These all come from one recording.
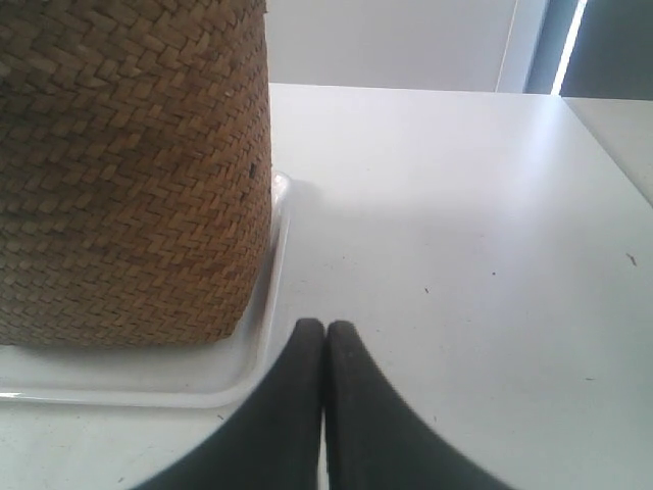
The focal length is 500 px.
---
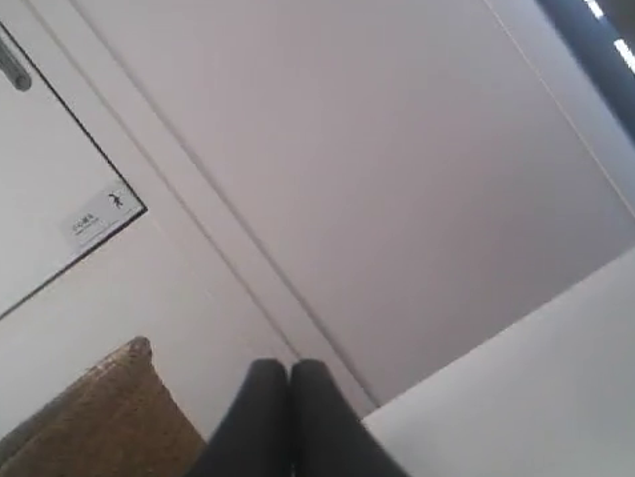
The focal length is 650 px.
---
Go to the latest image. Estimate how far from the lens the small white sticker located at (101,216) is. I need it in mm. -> 1253 millimetres
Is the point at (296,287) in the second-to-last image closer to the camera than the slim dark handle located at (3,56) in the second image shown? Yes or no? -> Yes
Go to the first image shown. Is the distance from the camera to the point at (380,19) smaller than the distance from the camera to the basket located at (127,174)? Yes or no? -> No
